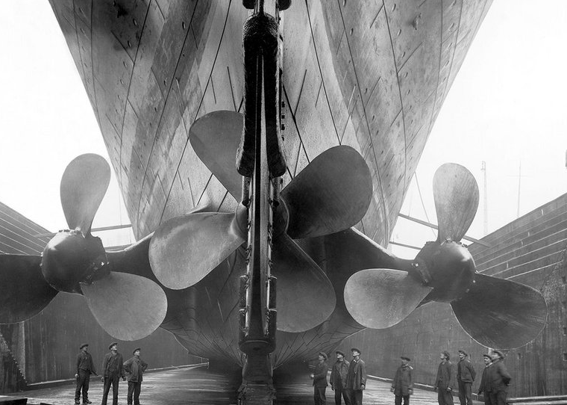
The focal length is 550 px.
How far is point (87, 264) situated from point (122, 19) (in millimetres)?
2625

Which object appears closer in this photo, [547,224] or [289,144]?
[289,144]

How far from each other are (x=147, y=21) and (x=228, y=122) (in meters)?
1.66

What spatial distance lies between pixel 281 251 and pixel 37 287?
2.90 m

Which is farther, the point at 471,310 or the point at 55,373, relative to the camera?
the point at 55,373

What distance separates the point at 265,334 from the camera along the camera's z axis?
434cm

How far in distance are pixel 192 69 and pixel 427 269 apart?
10.5ft

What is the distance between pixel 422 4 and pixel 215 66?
2476mm

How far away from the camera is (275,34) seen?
410 centimetres

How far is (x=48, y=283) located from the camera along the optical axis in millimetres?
5919

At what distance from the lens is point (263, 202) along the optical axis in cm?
454

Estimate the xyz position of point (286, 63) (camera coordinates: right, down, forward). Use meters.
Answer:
(0.02, -1.31, 5.27)

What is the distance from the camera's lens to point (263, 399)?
554cm

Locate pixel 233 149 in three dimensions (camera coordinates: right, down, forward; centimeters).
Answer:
(-47, -49, 516)

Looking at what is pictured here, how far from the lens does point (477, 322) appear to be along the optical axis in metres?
6.18

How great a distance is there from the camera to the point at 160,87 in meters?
6.19

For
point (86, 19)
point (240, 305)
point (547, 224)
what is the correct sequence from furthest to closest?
point (547, 224), point (86, 19), point (240, 305)

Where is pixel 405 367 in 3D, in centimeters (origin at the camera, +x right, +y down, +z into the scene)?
(175, 236, 792)

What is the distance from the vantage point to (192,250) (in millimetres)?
5307

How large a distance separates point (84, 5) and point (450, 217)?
15.1 ft

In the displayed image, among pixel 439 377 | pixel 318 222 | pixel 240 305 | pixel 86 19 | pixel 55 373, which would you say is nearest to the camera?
pixel 240 305

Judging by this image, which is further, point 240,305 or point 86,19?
point 86,19

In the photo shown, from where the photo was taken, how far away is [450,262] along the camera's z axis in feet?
18.5
